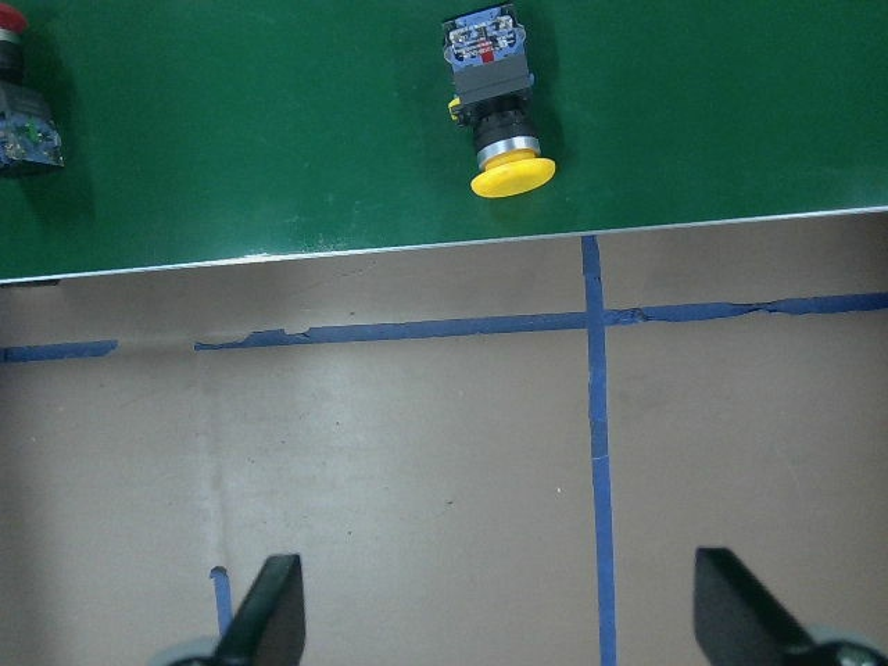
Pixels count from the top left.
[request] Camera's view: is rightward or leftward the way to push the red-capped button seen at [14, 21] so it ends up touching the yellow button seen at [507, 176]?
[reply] rightward
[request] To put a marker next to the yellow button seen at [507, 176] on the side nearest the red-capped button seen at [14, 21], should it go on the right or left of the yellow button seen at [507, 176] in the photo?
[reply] left
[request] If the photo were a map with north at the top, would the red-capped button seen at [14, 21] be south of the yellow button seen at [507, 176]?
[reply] no
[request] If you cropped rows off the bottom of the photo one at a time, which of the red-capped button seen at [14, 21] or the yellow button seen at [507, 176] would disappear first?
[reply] the yellow button
